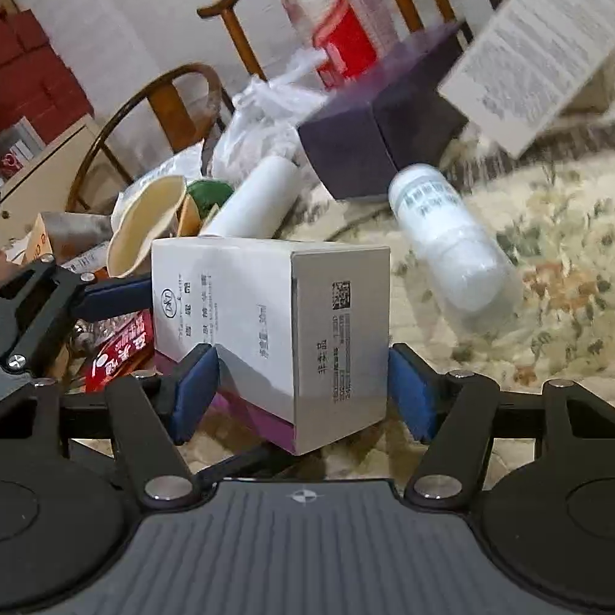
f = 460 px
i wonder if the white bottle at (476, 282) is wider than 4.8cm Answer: no
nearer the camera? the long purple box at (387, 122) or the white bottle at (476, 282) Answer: the white bottle
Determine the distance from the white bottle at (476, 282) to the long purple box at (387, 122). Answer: about 10.9cm
